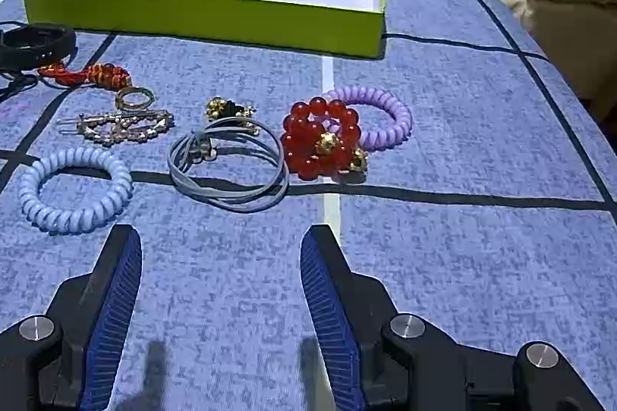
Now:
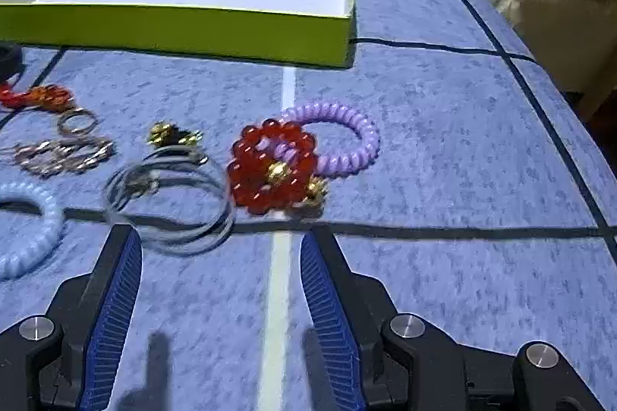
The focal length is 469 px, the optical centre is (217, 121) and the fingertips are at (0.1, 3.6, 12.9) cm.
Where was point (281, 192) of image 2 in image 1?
[329, 159]
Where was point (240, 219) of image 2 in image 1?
[293, 182]
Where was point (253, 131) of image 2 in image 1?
[302, 107]
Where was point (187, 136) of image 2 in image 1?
[242, 110]
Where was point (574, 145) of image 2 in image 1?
[583, 133]
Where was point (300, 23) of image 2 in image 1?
[338, 16]
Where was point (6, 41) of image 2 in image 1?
[57, 24]
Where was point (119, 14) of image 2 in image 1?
[167, 2]
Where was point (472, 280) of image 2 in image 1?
[496, 238]
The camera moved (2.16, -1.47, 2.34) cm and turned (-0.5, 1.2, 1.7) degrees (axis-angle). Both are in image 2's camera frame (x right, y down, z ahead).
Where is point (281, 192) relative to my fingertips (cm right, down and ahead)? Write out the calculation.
Match in image 1: (329, 159)
Lens distortion: small
With the camera's turn undone = (329, 159) rotated by (0.5, -1.2, -1.7) degrees = (320, 152)
Shift in y = 152 - 192 = -40 px
Pixels from centre = 152 - 121 = 31 px
Depth = (focal length * move down - pixels from centre * move ahead) / shift = (469 * (-1.47) - 31 * 2.34) / (-40) = (-689.43 - 72.54) / (-40) = -761.97 / (-40) = 19.0 cm
Right of the camera = (x - centre x) * depth / focal length = (281 - 217) * 19.0 / 469 = 2.6 cm
Down from the camera = (y - centre y) * depth / focal length = (192 - 121) * 19.0 / 469 = 2.9 cm
Offset = (right, down, depth) - fingertips = (2.6, 2.9, 19.0) - (0.1, 3.6, 12.9) = (2.5, -0.7, 6.1) cm
Would the fingertips close on that exact spot? no
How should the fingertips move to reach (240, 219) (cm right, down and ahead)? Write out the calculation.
Match in image 1: (293, 182)
Lens distortion: small
With the camera's turn undone = (293, 182) rotated by (0.5, -1.2, -1.7) degrees = (285, 176)
Shift in x = 285 - 240 = 45 px
Pixels from centre = 285 - 217 = 68 px
Depth = (focal length * move right - pixels from centre * move ahead) / shift = (469 * 2.16 - 68 * 2.34) / 45 = (1013.04 - 159.12) / 45 = 853.92 / 45 = 19.0 cm
Right of the camera = (x - centre x) * depth / focal length = (240 - 217) * 19.0 / 469 = 0.9 cm
Down from the camera = (y - centre y) * depth / focal length = (219 - 121) * 19.0 / 469 = 4.0 cm
Offset = (right, down, depth) - fingertips = (0.9, 4.0, 19.0) - (0.1, 3.6, 12.9) = (0.8, 0.4, 6.1) cm
Would the fingertips close on that exact spot? no
